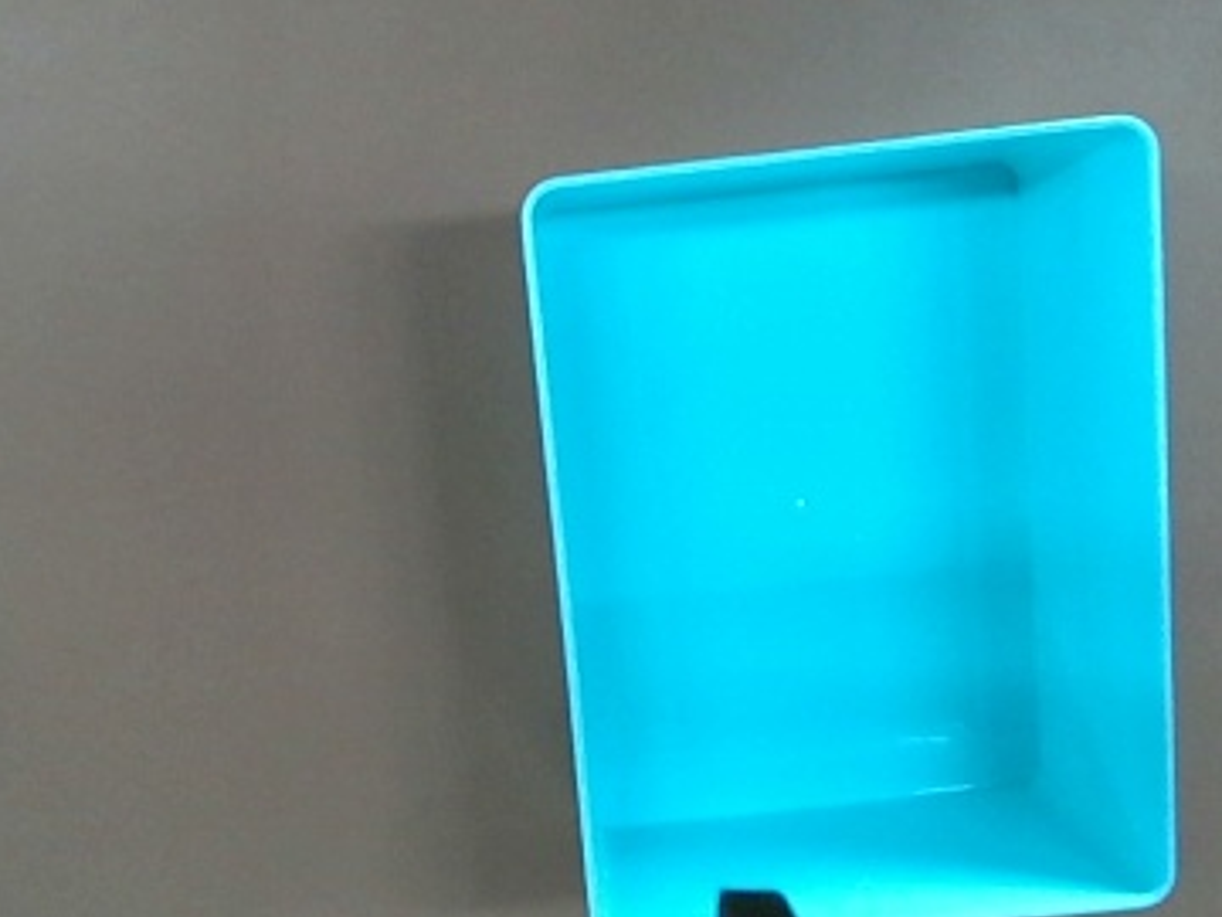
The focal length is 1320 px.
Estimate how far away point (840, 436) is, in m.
0.61
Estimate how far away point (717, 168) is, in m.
0.50
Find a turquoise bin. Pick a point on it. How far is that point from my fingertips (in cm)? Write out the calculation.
Where the fingertips would meet: at (342, 911), depth ≈ 16.4 cm
Turquoise bin: at (853, 378), depth ≈ 60.5 cm
Ahead = object depth - fingertip depth = 60.5 - 16.4 = 44.1 cm
Right of the fingertips ≈ 20.7 cm
Down from the fingertips ≈ -8.5 cm
Total distance = √(ahead² + right² + down²) = √(44.1² + 20.7² + (-8.5)²) = 49.5 cm
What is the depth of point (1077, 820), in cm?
59.9
